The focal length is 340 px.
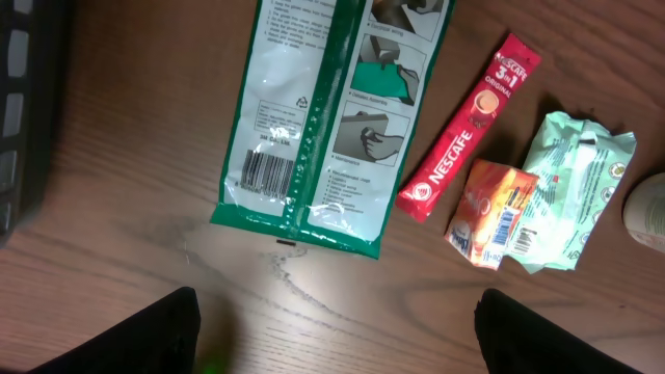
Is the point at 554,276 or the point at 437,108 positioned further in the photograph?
the point at 554,276

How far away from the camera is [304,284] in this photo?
0.967 ft

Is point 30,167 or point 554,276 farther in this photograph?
point 554,276

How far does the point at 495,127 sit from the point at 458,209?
2.85 inches

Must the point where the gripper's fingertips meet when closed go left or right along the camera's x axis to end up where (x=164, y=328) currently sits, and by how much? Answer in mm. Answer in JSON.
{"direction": "left", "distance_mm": 40}

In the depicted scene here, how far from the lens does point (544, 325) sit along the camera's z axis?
7.0 centimetres

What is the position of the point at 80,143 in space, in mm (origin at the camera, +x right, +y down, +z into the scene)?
(-195, -33, 256)

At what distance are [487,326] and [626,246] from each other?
0.312 metres

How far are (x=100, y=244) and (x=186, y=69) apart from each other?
0.161 m

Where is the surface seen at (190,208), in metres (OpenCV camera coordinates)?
(-0.117, 0.017, 0.273)

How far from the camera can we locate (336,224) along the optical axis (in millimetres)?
267

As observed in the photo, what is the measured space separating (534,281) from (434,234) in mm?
109

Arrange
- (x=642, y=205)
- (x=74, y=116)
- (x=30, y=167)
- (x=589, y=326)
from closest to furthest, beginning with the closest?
(x=30, y=167), (x=74, y=116), (x=642, y=205), (x=589, y=326)

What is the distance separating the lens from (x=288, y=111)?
9.74 inches

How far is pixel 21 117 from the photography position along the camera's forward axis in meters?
0.205

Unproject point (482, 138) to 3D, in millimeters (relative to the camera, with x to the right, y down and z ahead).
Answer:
(120, -40, 273)

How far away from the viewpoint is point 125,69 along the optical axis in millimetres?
245

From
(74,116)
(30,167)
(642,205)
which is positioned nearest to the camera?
(30,167)

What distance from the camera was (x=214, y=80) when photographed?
251 millimetres

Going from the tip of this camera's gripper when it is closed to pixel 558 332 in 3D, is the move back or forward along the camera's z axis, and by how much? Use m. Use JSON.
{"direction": "back", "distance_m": 0.027}

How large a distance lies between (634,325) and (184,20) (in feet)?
1.580

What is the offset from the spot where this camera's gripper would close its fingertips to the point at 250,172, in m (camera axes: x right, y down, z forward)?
(-0.063, -0.045, 0.161)

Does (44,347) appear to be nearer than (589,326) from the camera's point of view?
Yes

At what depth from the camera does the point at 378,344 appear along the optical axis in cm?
31.4

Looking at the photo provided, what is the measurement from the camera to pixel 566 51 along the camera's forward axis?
0.261 metres

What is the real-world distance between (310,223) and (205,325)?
5.46 inches

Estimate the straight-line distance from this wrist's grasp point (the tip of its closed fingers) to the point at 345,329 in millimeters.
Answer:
234
